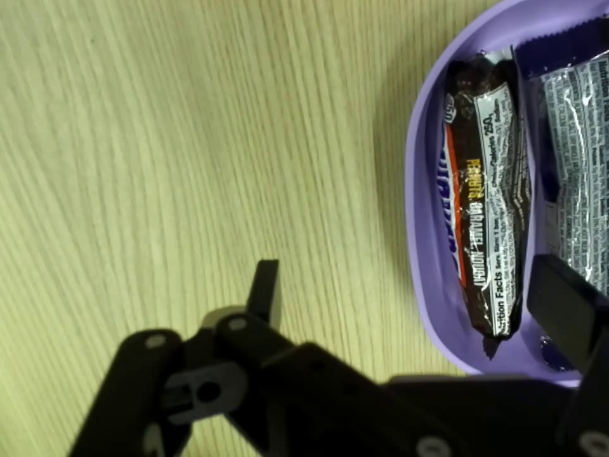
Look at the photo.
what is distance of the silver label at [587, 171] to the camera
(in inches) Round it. 8 in
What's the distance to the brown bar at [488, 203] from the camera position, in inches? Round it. 8 in
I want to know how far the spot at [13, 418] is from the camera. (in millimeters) 282 mm
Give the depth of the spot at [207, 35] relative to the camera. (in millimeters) 200 mm
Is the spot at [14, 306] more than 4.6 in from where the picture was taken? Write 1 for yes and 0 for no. 1
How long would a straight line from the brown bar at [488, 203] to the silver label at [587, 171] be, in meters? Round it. 0.04 m
